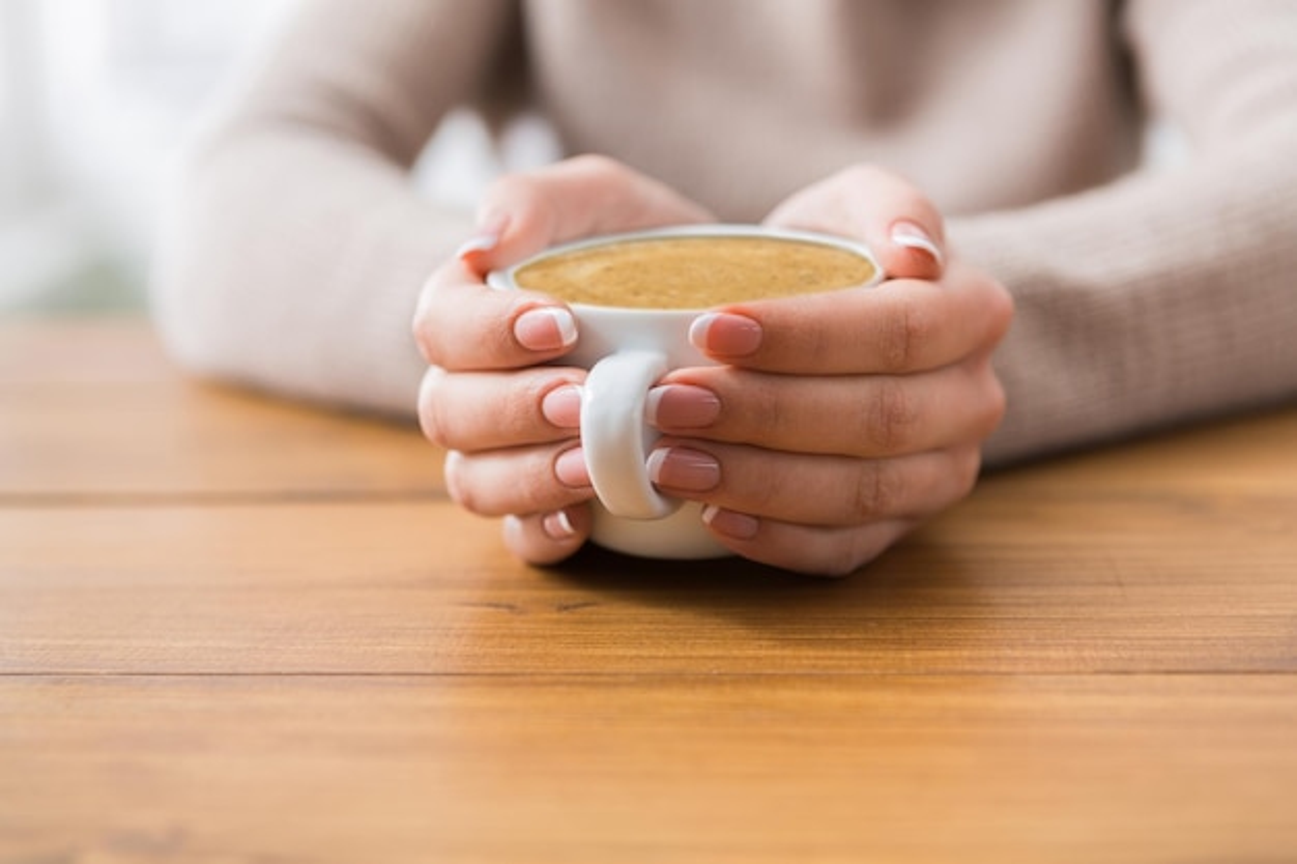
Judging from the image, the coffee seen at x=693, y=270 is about 9.1 cm long.
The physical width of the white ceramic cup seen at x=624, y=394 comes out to 9.1 cm.
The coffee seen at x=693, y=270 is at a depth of 56.7 cm.
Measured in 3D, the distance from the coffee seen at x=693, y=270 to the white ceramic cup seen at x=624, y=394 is 7.0 cm.
